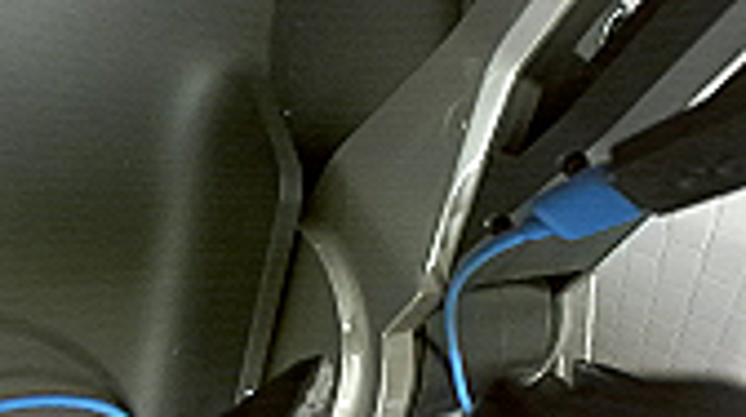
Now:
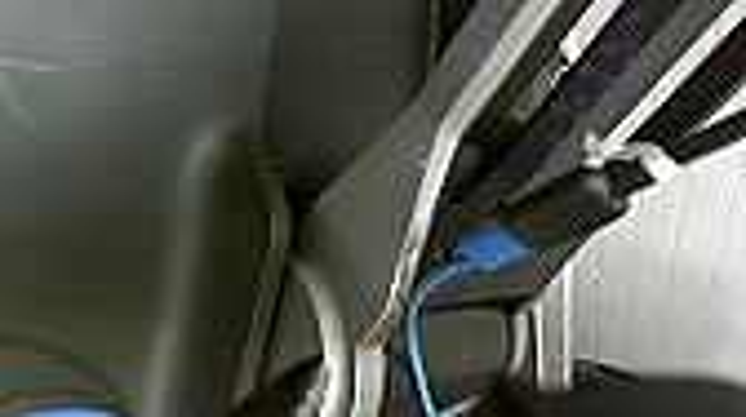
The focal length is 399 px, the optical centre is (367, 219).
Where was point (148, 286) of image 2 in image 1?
[135, 257]
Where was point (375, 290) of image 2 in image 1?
[407, 264]
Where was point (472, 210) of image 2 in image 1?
[534, 164]
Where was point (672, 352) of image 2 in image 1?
[704, 332]
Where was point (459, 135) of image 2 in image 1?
[518, 67]
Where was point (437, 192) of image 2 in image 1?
[487, 141]
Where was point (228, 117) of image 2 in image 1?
[227, 54]
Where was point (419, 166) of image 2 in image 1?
[465, 107]
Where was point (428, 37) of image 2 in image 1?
out of view
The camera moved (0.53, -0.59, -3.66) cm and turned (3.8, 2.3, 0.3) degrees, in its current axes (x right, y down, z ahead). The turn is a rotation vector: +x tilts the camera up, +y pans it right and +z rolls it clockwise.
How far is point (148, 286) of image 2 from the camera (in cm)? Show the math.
In image 1: (135, 257)
Lens distortion: small
Corrected for the turn = (135, 257) rotated by (-3.8, -2.3, -0.3) degrees = (111, 287)
Disparity in x = 111 - 148 = -37 px
Pixels from centre = 111 - 367 = -256 px
Depth = (focal length * move right - pixels from centre * move ahead) / disparity = (399 * 0.53 - (-256) * (-3.66)) / (-37) = (211.47 - 936.96) / (-37) = -725.49 / (-37) = 19.6 cm
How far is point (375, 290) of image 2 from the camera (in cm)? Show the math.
In image 1: (407, 264)
Lens distortion: small
Corrected for the turn = (407, 264) rotated by (-3.8, -2.3, -0.3) degrees = (391, 291)
Disparity in x = 391 - 375 = 16 px
Pixels from centre = 391 - 367 = 24 px
Depth = (focal length * move right - pixels from centre * move ahead) / disparity = (399 * 0.53 - 24 * (-3.66)) / 16 = (211.47 - (-87.84)) / 16 = 299.31 / 16 = 18.7 cm
